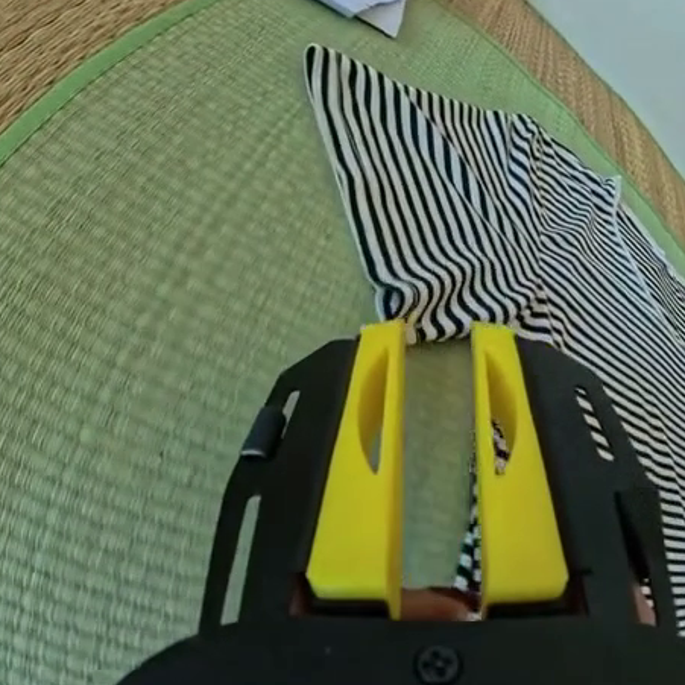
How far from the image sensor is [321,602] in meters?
0.064

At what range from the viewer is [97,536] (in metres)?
0.126

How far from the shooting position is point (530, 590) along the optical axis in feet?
0.185

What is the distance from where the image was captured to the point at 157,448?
146 millimetres

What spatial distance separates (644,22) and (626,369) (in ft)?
2.042

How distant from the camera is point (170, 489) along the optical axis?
14.3 centimetres

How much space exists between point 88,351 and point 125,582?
80 millimetres

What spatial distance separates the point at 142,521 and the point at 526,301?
0.800 ft

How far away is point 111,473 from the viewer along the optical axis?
136 mm

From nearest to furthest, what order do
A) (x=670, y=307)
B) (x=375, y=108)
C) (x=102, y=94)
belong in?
1. (x=102, y=94)
2. (x=375, y=108)
3. (x=670, y=307)

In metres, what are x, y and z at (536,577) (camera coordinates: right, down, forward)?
(0.030, 0.039, 0.057)

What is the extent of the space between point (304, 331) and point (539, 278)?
180mm

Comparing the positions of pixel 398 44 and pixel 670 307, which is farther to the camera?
pixel 670 307

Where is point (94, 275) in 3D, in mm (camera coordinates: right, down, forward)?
(-97, -25, 153)

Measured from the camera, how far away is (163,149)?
0.594 feet

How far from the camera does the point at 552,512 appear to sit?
6.6 centimetres

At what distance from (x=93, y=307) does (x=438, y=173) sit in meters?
0.216

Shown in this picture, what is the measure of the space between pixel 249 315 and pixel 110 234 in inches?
2.66

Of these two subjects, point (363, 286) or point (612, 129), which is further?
point (612, 129)

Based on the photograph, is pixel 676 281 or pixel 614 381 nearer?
pixel 614 381

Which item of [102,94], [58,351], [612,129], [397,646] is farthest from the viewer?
[612,129]

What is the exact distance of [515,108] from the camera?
35.9 cm

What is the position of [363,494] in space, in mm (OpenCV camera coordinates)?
(3, 28, 76)
